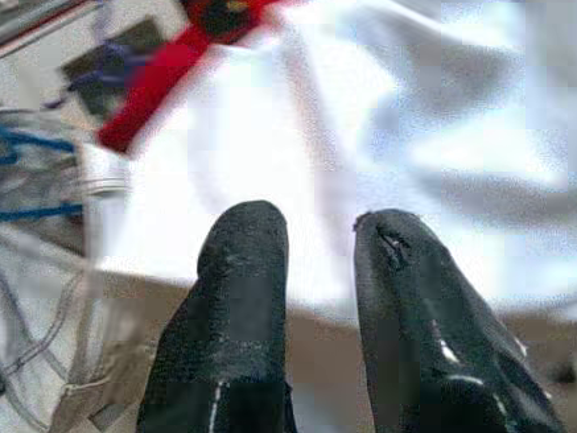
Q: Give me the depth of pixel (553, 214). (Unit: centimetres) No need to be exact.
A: It's 15 cm away.
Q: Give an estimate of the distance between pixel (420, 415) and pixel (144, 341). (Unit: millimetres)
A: It's about 431 mm.
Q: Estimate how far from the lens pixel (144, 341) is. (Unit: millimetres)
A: It's about 461 mm away.
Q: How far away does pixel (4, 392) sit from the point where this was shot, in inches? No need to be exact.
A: Approximately 20 in.
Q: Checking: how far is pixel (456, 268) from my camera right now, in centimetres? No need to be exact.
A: It's 8 cm away.
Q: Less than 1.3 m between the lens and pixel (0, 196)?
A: yes
